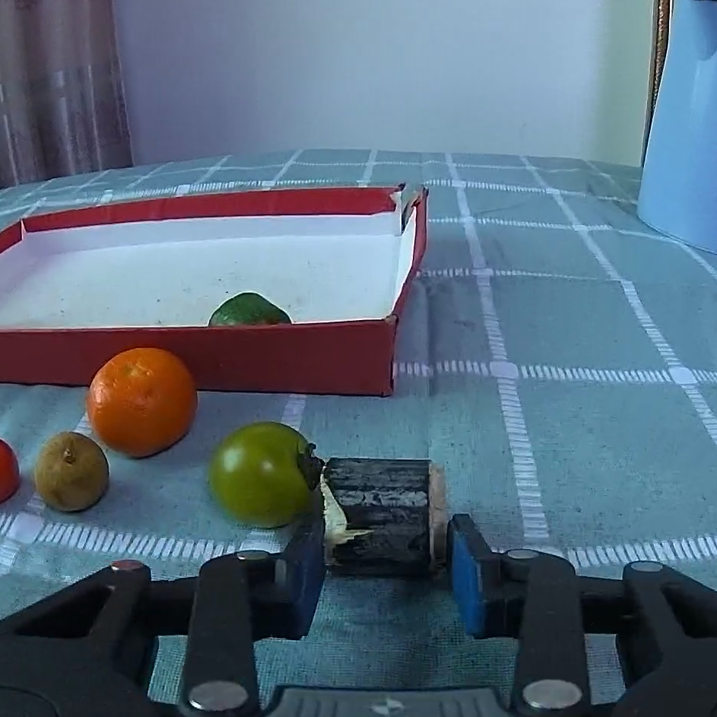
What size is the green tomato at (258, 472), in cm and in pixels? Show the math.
Actual size ≈ 3.3 cm
Endpoints: (257, 423), (261, 527)
Size in pixels = √((261 − 257)² + (527 − 423)²) = 104 px
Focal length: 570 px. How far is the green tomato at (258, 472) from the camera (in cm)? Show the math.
Depth = focal length × actual size ÷ size in pixels = 570 × 3.3 ÷ 104 = 18.1 cm
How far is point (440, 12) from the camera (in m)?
0.93
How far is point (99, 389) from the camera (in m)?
0.20
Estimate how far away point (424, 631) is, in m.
0.14
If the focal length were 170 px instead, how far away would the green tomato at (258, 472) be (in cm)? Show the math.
Depth = focal length × actual size ÷ size in pixels = 170 × 3.3 ÷ 104 = 5.4 cm
